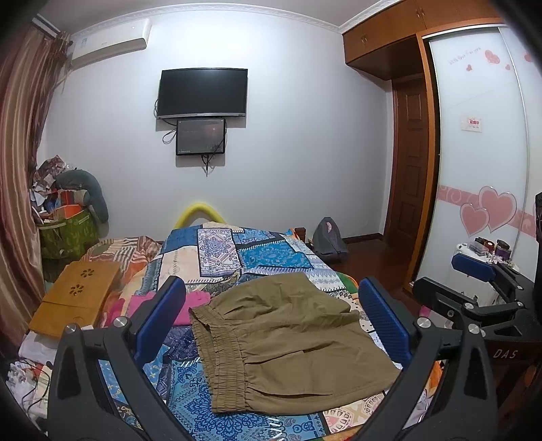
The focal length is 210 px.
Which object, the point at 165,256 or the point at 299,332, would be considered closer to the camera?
the point at 299,332

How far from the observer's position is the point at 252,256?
0.824m

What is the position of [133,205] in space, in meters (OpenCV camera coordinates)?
(-1.198, -0.114, 1.511)

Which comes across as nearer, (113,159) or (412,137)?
(113,159)

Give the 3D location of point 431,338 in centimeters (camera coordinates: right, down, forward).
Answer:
(6.4, 4.8, 5.4)

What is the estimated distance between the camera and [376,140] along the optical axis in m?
2.092

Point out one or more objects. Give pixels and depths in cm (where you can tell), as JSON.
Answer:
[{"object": "wooden lap tray", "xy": [78, 292]}, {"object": "pink garment", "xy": [190, 305]}, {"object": "patterned bedspread", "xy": [257, 258], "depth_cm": 80.4}, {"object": "grey backpack", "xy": [329, 237], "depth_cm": 190.2}]

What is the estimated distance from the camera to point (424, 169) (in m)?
1.690

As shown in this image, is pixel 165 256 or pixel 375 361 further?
pixel 165 256

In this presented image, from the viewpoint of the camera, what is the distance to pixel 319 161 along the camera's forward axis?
1.947m

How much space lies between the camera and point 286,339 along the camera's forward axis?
36.7cm

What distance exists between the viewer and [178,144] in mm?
1448

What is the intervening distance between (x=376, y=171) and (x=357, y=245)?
90.7 cm

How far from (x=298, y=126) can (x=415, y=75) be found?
1.558 m

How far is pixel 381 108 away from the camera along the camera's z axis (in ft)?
6.559

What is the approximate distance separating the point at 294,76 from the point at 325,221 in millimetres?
1462

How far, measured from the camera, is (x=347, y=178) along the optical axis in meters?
2.103

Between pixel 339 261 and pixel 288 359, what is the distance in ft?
5.755
